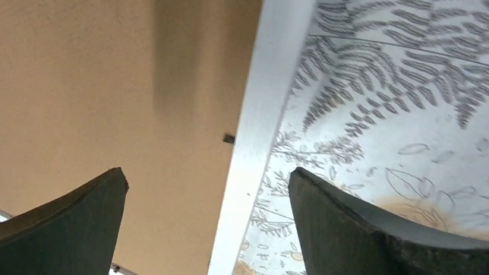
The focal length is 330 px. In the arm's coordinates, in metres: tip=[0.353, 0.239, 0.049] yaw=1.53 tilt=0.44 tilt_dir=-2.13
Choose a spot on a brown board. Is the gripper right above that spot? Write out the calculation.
Brown board: at (67, 52)
Spot straight below the gripper: (227, 137)
Gap right in the picture ~ -0.093 m
Gap up in the picture ~ 0.032 m
Picture right, in the arm's axes = (cos(yaw), sin(yaw)) = (cos(1.53), sin(1.53)) = (0.041, 0.999)
Picture up, in the arm's axes = (-sin(yaw), cos(yaw)) = (-0.999, 0.041)
Move = gap right * picture right + gap up * picture up = -0.093 * (0.041, 0.999) + 0.032 * (-0.999, 0.041) = (-0.036, -0.092) m
Goal = tip + move = (0.353, 0.239) + (-0.036, -0.092) = (0.317, 0.147) m
Length of the move = sqrt((-0.036)**2 + (-0.092)**2) = 0.099 m
Lined up (within 0.02 m)? 0.099 >= 0.02, so no
